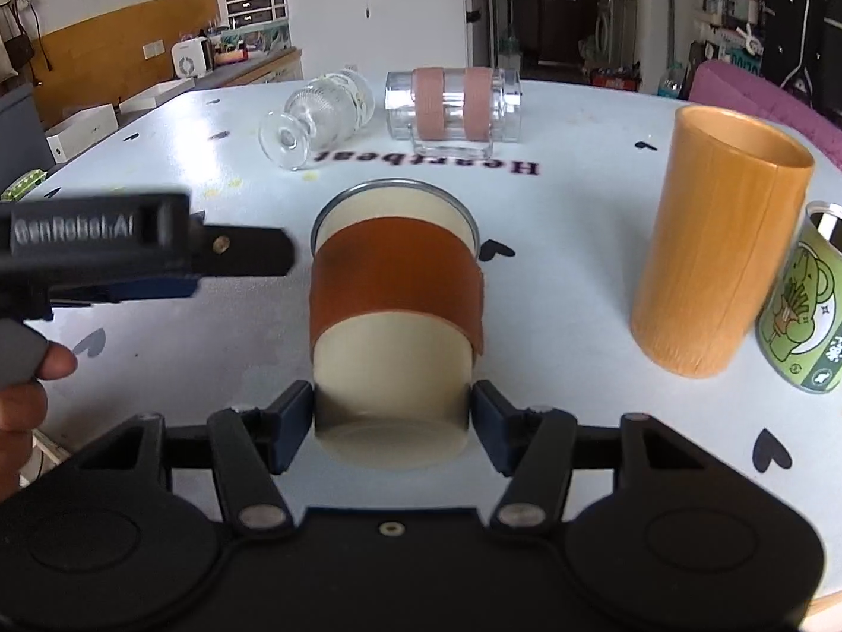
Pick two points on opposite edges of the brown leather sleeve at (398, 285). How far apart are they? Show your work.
True size ≈ 5.6 cm
Edges: (311, 284), (483, 286)
Size in pixels = sqrt((483 - 311)^2 + (286 - 284)^2) = 172 px
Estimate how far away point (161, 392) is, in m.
0.20
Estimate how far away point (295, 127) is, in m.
0.37
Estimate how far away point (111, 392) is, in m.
0.20
